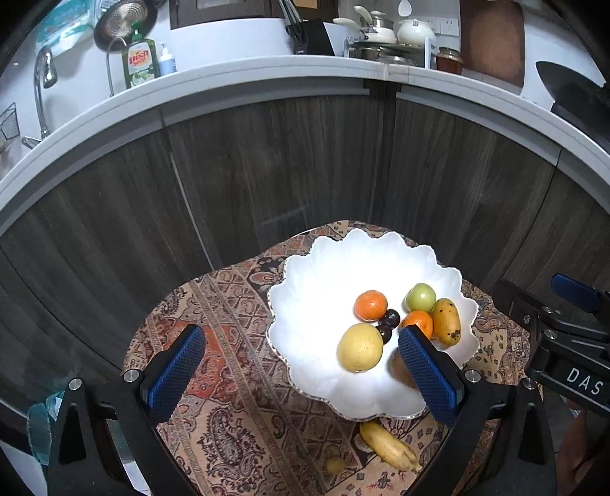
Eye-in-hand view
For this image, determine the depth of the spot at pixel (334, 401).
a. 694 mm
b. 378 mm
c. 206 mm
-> c
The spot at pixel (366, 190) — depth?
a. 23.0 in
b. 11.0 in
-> a
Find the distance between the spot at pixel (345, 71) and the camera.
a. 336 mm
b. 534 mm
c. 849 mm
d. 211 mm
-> a
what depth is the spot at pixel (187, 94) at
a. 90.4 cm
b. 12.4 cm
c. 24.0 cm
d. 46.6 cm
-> c
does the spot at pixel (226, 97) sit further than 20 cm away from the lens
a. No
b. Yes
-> b
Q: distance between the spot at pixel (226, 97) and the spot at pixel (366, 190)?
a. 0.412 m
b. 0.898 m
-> a
